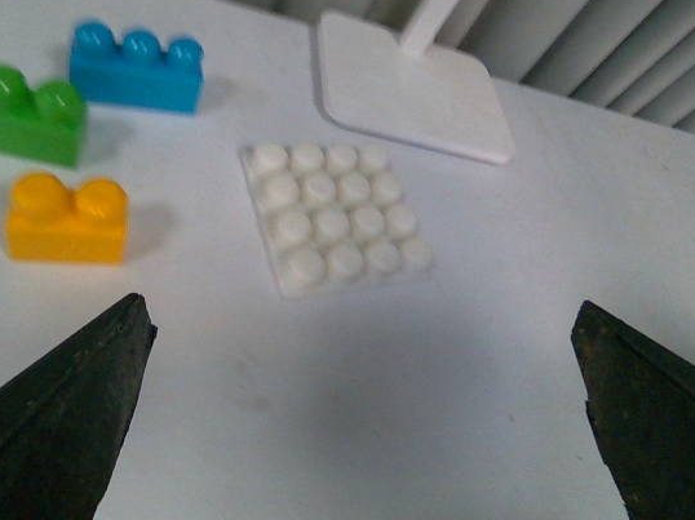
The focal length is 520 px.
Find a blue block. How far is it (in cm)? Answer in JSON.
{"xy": [134, 74], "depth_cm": 37.7}
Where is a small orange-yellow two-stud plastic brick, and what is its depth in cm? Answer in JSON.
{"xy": [57, 223], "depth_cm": 28.5}
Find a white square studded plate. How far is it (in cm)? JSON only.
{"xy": [339, 229], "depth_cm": 38.0}
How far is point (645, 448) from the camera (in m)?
0.081
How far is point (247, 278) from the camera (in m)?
0.357
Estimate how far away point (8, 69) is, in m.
0.310
